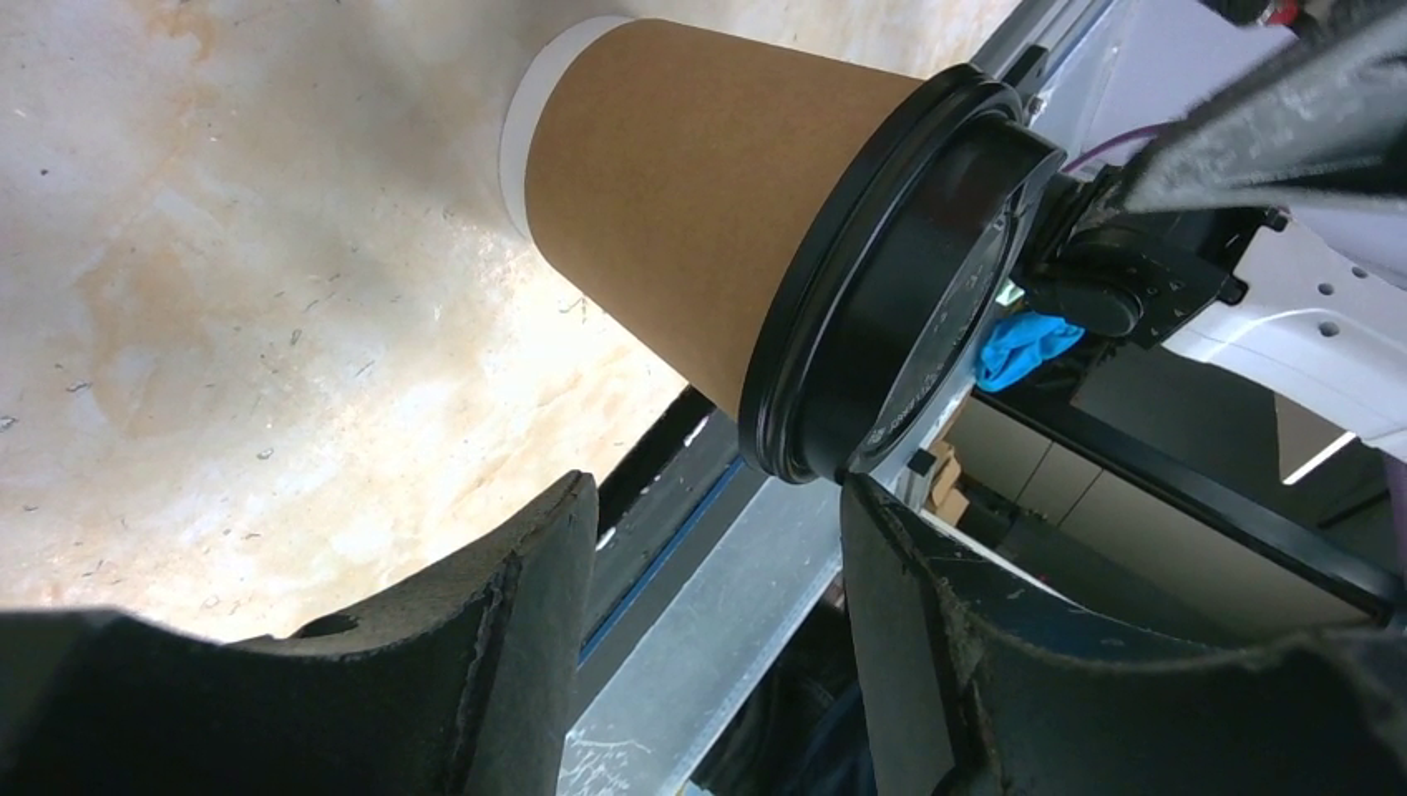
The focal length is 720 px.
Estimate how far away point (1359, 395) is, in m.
0.328
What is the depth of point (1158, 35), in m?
0.594
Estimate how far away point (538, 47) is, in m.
0.157
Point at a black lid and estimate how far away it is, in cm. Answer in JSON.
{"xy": [911, 244], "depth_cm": 11.0}
